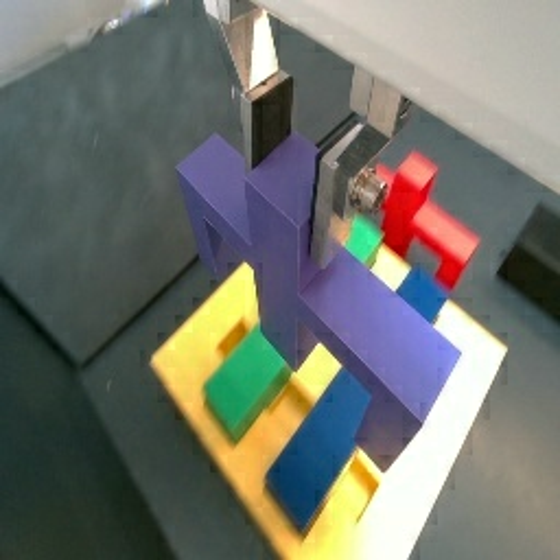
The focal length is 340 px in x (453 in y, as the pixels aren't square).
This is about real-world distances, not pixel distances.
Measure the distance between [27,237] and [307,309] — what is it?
1.003 feet

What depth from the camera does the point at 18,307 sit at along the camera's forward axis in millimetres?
336

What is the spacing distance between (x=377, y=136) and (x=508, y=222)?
435mm

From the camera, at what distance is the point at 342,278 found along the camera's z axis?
167 millimetres

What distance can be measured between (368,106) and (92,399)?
0.347 m

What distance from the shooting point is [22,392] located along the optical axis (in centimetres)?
25.6

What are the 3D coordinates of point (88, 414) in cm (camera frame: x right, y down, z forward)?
(-17.6, 9.4, 32.3)

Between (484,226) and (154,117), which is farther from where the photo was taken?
(484,226)

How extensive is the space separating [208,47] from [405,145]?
0.307 metres

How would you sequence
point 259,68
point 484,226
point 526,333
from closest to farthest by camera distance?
point 259,68 < point 526,333 < point 484,226

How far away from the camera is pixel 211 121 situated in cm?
42.1

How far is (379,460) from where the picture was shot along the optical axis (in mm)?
190

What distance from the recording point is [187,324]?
324mm

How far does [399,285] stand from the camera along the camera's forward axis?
309mm

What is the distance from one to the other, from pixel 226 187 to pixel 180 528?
0.230 m

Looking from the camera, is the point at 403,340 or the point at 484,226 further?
the point at 484,226

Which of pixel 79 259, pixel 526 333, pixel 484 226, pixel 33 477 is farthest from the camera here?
pixel 484 226

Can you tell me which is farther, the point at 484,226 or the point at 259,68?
the point at 484,226

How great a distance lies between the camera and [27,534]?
178mm

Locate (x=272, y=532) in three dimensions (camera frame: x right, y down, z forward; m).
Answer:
(-0.001, 0.136, 0.247)

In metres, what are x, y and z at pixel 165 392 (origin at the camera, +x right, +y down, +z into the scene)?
(-0.111, 0.085, 0.350)

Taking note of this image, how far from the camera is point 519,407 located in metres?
0.338

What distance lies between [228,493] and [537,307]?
14.72 inches
